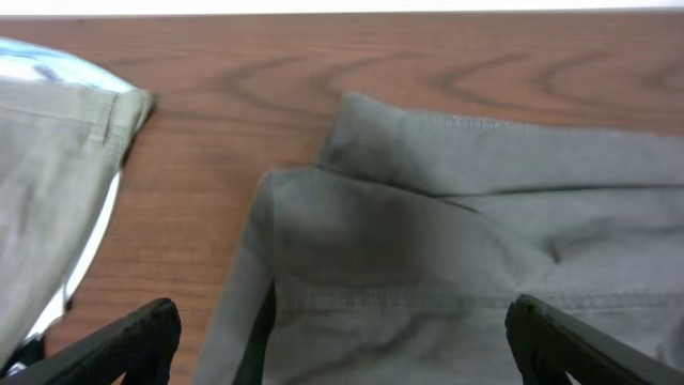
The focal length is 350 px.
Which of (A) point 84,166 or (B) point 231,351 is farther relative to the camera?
(A) point 84,166

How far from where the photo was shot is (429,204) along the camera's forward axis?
0.26 meters

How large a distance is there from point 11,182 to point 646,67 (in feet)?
1.75

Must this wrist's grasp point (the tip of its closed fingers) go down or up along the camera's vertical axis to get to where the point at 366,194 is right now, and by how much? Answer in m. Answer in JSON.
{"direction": "up", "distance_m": 0.033}

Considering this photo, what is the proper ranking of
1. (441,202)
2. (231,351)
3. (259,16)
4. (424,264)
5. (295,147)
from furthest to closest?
(259,16) → (295,147) → (441,202) → (424,264) → (231,351)

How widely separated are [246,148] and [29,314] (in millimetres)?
170

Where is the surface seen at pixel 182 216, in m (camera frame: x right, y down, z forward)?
(-0.119, 0.017, 0.252)

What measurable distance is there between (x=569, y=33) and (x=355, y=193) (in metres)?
0.29

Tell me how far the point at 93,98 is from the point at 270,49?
0.16 m

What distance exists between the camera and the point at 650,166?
279mm

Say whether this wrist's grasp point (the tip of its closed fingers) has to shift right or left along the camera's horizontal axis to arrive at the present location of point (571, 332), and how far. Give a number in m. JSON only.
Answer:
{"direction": "right", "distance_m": 0.048}

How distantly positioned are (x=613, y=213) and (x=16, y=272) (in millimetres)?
401

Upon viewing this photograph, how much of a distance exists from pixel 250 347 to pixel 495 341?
151 millimetres

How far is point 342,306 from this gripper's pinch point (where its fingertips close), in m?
0.14

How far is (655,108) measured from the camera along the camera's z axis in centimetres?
30.8

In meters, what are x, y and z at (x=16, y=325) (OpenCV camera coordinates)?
(-0.187, 0.075, 0.196)

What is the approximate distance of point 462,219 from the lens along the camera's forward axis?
0.25m

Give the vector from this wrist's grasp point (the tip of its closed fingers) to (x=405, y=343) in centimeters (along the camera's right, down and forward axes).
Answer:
(3.8, 5.9, 11.9)

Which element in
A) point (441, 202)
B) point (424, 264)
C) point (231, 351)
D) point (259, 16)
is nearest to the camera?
point (231, 351)

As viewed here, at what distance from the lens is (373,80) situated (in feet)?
1.04

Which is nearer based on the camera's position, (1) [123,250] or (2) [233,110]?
(1) [123,250]

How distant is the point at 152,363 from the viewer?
8.3 centimetres

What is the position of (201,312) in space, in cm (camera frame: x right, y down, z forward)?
(-9.2, 7.6, 22.1)

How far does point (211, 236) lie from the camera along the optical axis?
0.24 m

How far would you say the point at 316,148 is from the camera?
28.3cm

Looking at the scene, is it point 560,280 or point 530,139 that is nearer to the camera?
point 560,280

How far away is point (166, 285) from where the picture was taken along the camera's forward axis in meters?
0.23
